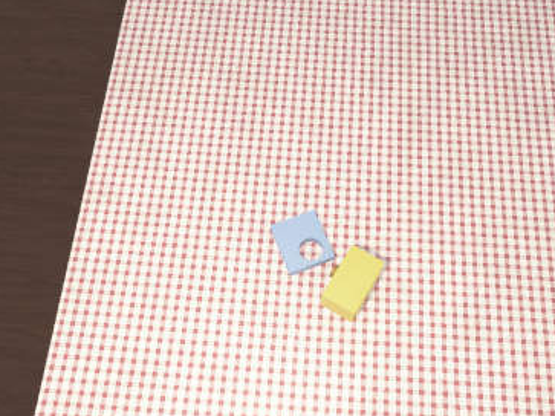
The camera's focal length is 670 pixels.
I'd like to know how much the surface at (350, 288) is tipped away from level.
0 degrees

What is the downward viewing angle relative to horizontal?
65 degrees

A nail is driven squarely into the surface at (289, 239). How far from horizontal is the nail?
90 degrees

